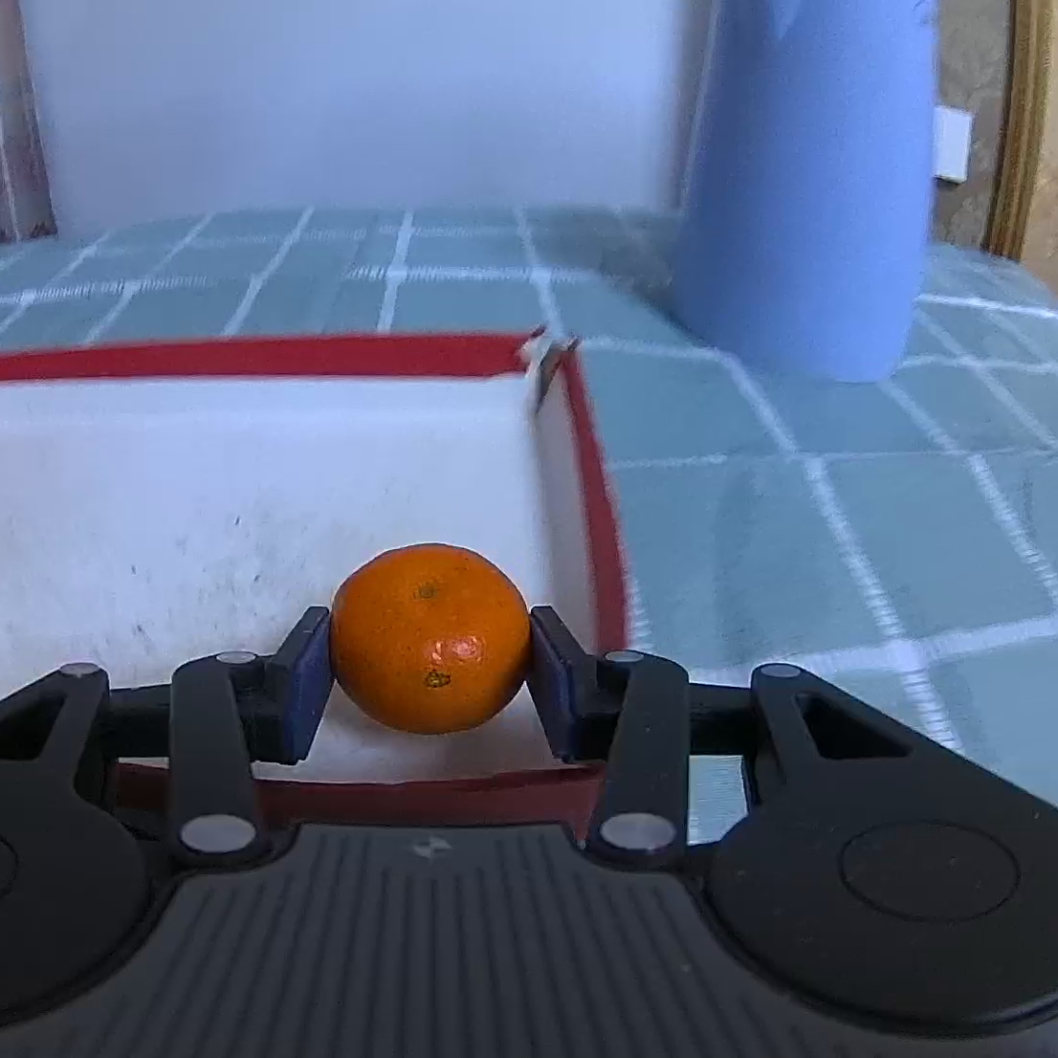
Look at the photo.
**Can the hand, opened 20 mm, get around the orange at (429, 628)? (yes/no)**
no

